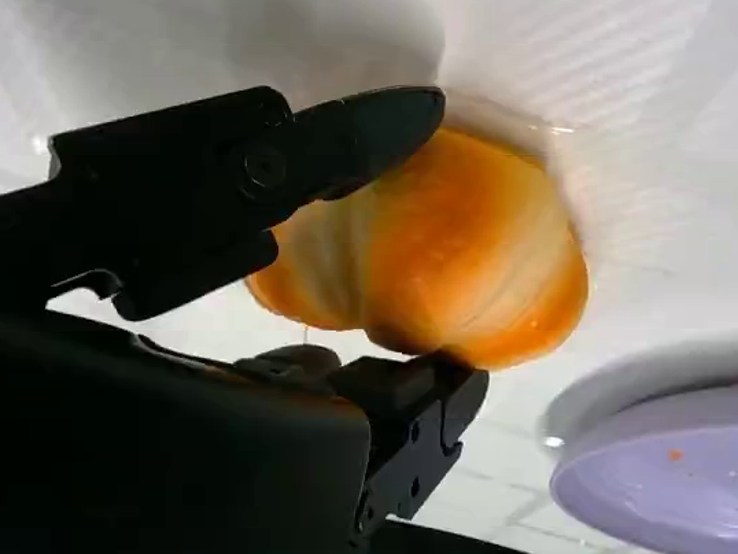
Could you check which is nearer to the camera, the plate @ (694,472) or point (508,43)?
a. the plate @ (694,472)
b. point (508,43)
b
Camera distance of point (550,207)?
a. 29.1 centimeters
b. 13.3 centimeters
b
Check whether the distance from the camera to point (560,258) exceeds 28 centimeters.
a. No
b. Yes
a
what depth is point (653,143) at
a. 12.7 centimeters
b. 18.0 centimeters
a
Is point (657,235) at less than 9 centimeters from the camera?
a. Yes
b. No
b
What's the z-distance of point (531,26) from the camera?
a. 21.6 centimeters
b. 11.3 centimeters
b
